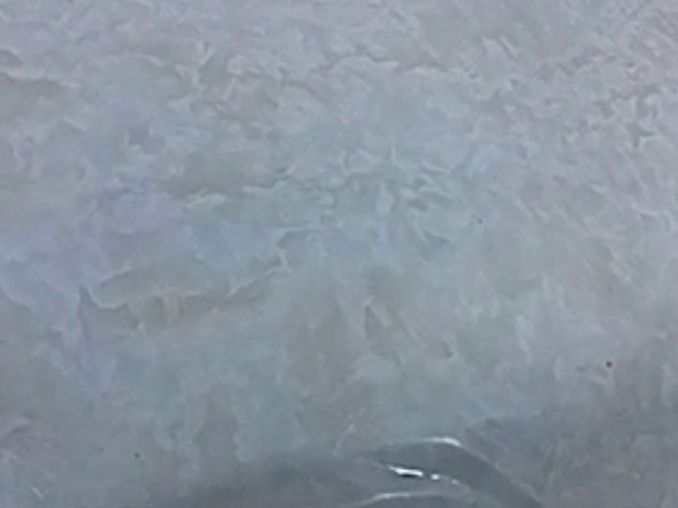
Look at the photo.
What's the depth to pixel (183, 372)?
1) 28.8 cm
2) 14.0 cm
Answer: 1
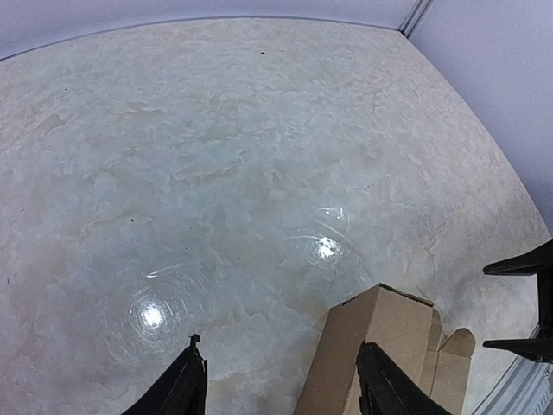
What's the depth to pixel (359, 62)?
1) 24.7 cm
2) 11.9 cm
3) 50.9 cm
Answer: 3
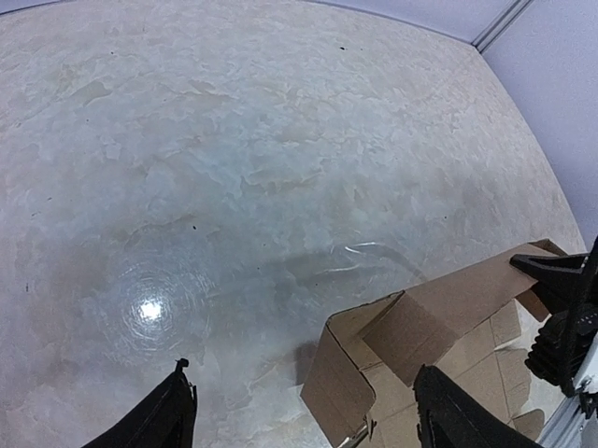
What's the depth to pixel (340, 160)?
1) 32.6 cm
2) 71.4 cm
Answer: 1
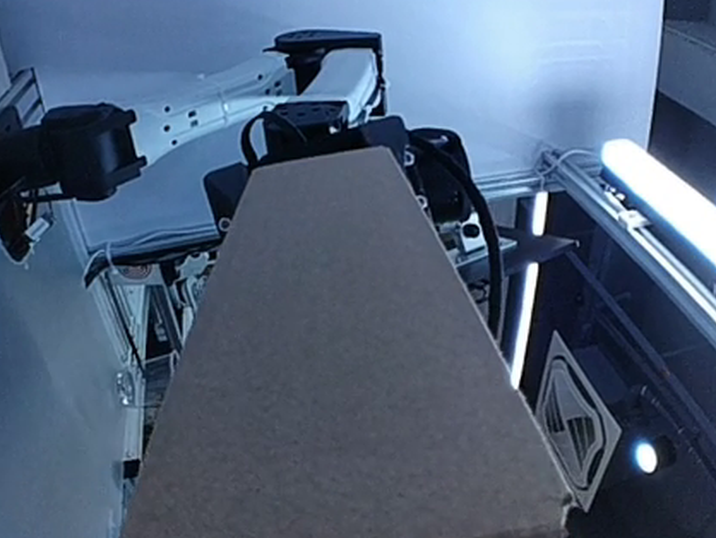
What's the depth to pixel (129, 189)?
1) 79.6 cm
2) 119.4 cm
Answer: 1
